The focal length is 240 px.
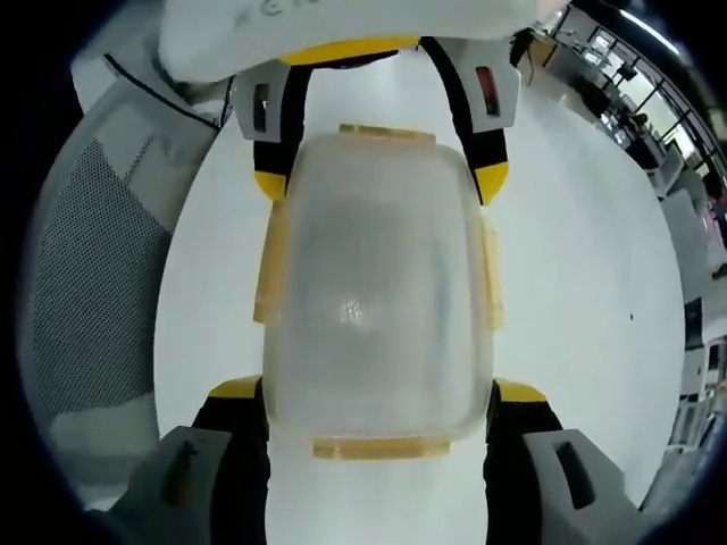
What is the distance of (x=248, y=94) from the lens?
0.245ft

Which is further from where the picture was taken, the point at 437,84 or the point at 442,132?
the point at 437,84

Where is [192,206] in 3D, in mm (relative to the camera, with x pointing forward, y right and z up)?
(191, -186, 72)

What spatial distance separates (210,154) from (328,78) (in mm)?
199

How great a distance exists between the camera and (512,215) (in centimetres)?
21.2

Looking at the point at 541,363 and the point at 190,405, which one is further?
the point at 541,363

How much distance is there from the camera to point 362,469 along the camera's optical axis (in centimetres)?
14.2

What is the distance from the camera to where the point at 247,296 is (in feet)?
0.566

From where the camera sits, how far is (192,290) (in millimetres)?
169

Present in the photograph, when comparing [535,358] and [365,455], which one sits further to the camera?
[535,358]

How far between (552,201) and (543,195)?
16mm

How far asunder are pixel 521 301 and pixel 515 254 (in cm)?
4.5

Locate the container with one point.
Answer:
(375, 290)

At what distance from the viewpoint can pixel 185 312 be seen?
163mm

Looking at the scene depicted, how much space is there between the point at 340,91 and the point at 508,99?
0.267 meters

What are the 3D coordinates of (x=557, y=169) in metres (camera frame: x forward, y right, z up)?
(0.247, 0.270, 0.155)

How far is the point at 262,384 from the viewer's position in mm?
96

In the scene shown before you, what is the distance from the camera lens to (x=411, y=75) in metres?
0.276
